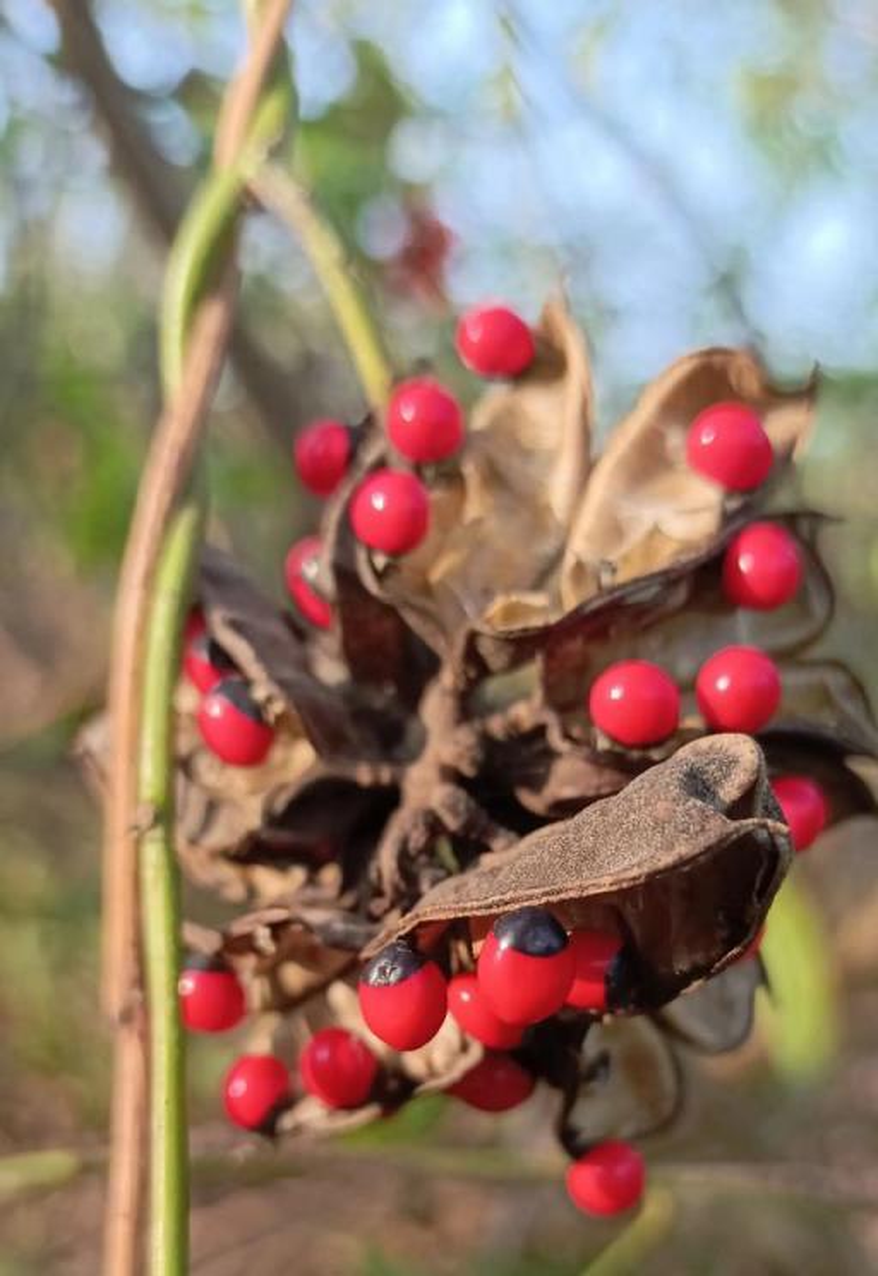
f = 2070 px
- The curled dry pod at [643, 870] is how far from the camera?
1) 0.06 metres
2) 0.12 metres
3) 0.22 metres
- 2) 0.12 metres
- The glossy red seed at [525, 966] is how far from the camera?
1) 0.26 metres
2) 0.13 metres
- 2) 0.13 metres
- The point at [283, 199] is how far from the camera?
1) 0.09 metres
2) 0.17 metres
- 2) 0.17 metres
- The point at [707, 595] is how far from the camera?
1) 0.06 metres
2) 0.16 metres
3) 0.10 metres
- 2) 0.16 metres
